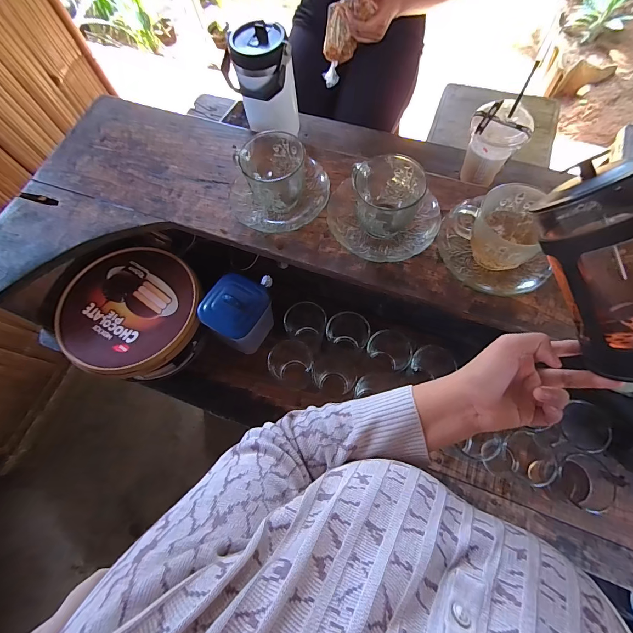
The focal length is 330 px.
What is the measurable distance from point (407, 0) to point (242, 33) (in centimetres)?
37.2

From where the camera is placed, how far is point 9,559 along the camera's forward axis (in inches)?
47.35

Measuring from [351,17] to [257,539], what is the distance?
776 mm

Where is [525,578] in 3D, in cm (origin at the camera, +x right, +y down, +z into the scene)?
(14.5, 18.2, 23.1)

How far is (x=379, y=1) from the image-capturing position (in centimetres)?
59.2

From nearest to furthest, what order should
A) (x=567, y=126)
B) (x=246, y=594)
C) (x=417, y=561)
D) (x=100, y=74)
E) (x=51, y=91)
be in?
(x=246, y=594)
(x=417, y=561)
(x=51, y=91)
(x=100, y=74)
(x=567, y=126)

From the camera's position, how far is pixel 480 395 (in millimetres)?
299

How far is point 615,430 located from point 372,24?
30.09 inches

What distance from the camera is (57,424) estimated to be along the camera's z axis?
1325 mm

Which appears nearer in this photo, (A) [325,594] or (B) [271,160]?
(A) [325,594]

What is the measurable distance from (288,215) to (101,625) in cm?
41.8

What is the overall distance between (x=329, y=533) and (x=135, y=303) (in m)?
0.408

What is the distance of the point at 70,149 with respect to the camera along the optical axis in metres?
0.524

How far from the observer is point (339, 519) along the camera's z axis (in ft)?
0.758

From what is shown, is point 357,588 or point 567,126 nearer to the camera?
point 357,588

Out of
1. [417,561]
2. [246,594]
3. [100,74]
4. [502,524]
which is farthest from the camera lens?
[100,74]

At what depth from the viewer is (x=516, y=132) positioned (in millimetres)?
519

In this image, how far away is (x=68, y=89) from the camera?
3.483 feet

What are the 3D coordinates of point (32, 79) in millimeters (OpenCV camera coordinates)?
(-824, -687, 968)

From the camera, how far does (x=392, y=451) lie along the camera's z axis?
32.1cm

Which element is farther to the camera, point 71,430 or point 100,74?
point 71,430

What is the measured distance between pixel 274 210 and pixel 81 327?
1.020 feet

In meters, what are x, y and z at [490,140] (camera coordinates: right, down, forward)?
(0.277, -0.279, 0.531)
